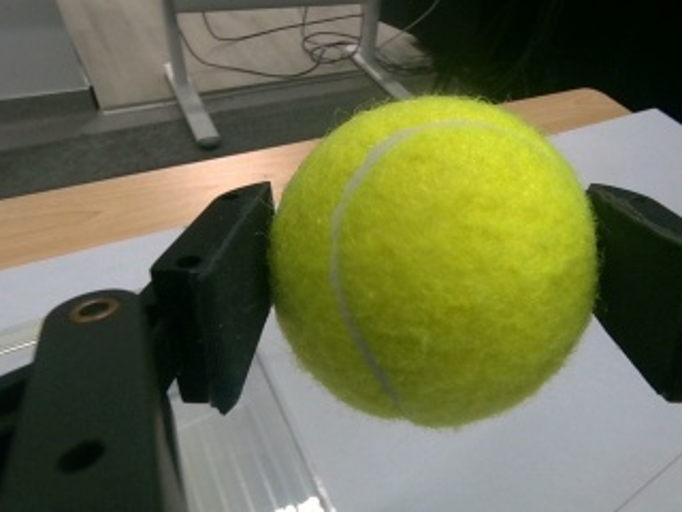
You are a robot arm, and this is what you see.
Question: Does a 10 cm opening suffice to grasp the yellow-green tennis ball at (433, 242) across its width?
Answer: yes

